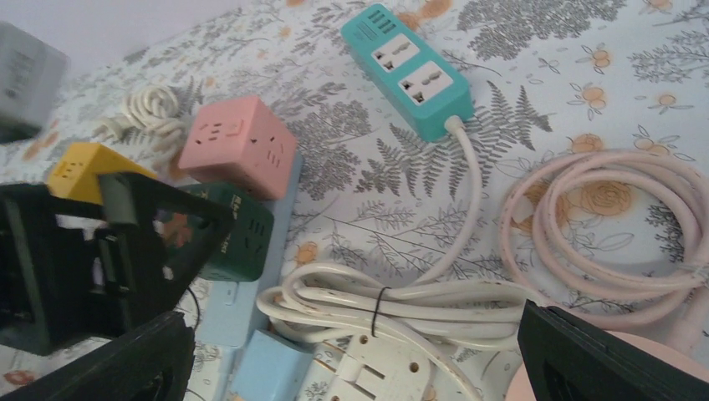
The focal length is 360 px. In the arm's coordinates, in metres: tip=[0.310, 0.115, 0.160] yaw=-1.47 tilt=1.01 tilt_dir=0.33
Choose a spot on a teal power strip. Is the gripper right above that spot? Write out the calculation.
Teal power strip: at (410, 71)
Going straight down, the gripper lands at: (441, 370)
Offset right in the image ≈ 0.000 m
Offset up in the image ≈ 0.223 m
Image right, in the arm's axes = (cos(yaw), sin(yaw)) = (cos(-1.47), sin(-1.47)) = (0.101, -0.995)
Image up, in the arm's axes = (-sin(yaw), cos(yaw)) = (0.995, 0.101)
Move = offset right · image right + offset up · image up = 0.000 · (0.101, -0.995) + 0.223 · (0.995, 0.101) = (0.222, 0.023) m
Goal = tip + move = (0.310, 0.115) + (0.222, 0.023) = (0.532, 0.138) m
Distance to move = √(0.222² + 0.023²) = 0.223 m
Lined up (within 0.02 m)? 0.223 ≥ 0.02, so no
